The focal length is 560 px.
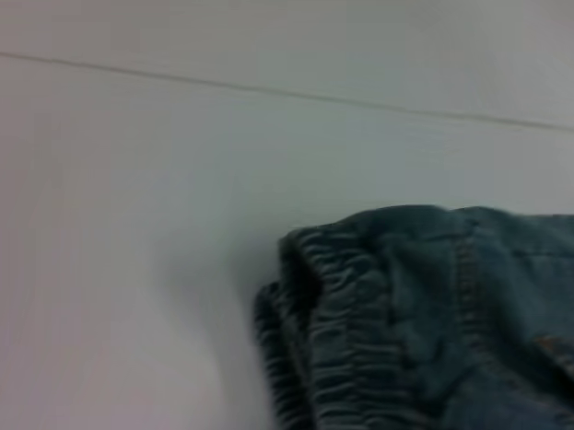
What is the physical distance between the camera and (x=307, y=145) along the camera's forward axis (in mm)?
373

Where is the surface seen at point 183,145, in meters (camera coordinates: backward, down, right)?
(-0.332, -0.042, -0.061)

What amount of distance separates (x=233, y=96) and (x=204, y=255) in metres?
0.14

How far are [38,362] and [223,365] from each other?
2.97 inches

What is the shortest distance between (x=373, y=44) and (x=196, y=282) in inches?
12.75

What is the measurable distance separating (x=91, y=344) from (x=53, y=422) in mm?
34

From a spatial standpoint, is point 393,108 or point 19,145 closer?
point 19,145

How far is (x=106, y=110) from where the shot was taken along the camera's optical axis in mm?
330

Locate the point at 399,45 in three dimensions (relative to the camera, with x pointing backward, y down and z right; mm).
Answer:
(-524, -157, 104)

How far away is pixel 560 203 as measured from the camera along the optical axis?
1.419 ft

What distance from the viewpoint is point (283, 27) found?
470 millimetres

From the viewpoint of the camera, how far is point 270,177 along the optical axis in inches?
13.35

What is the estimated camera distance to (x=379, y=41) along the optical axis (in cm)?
51.3

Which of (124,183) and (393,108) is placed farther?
(393,108)

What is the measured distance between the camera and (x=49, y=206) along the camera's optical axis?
0.894ft

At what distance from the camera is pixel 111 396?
22.6 cm

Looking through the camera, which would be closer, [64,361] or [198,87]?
[64,361]
